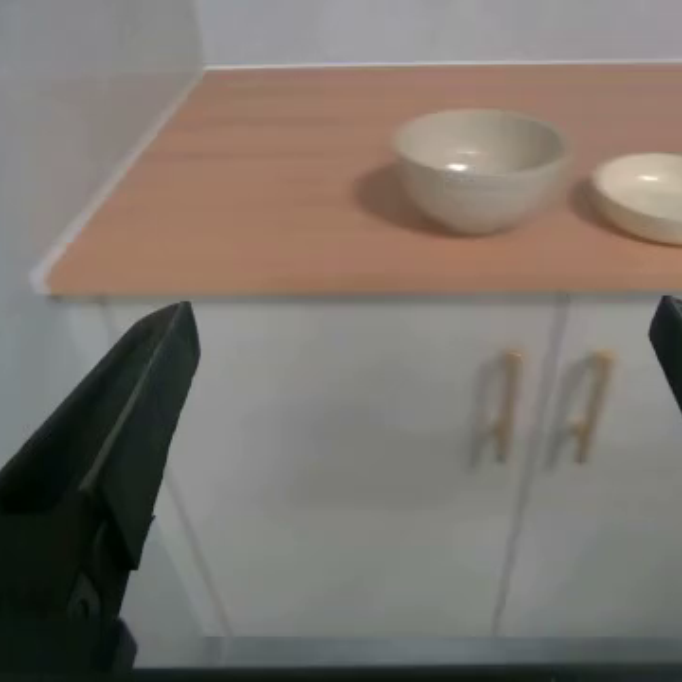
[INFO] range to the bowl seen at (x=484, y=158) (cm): 56.5
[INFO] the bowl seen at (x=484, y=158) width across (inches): 4.8
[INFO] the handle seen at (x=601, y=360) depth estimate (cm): 54.3
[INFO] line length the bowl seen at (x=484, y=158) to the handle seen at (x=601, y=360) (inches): 8.4
